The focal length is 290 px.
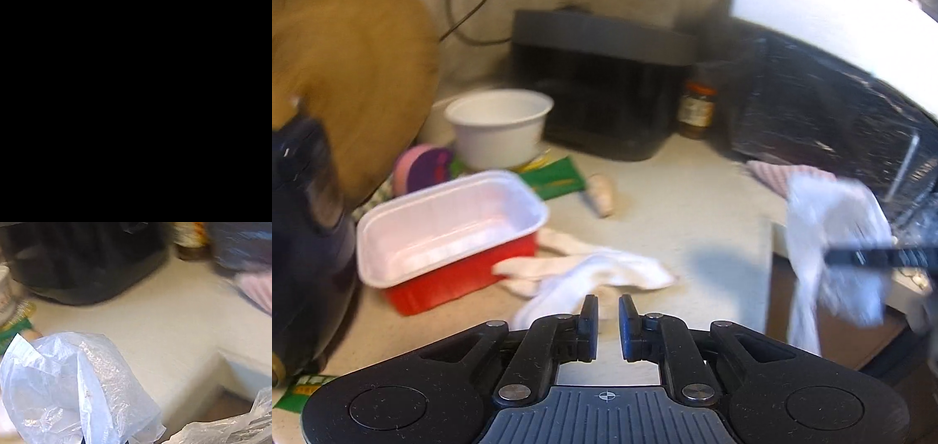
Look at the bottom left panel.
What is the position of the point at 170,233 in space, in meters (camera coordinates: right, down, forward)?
(0.068, -0.192, 0.542)

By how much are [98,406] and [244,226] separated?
0.37 metres

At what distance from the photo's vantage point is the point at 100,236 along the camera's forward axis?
422 millimetres

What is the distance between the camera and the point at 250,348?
323mm

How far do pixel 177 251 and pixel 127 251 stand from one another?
147 millimetres

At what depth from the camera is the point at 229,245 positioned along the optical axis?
1.349 ft

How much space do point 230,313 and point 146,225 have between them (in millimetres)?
201

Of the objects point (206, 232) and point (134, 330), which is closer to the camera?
point (134, 330)

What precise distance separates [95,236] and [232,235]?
0.20m

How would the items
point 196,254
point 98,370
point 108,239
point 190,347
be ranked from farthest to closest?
point 196,254
point 108,239
point 190,347
point 98,370

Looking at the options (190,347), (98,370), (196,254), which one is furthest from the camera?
(196,254)

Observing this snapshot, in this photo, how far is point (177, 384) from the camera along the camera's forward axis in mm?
301

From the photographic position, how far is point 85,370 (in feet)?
0.32

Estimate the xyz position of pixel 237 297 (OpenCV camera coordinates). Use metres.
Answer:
(0.149, -0.054, 0.416)

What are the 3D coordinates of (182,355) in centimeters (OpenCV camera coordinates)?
(5.3, 2.5, 33.8)

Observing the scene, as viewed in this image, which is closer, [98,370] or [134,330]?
[98,370]

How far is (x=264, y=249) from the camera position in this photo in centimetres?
36.7

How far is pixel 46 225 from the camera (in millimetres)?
409

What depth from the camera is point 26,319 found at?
1.487 feet

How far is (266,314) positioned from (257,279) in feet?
0.16

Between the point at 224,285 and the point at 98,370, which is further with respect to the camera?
the point at 224,285

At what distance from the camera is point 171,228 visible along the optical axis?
534 millimetres

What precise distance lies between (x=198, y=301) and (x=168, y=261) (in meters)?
0.18
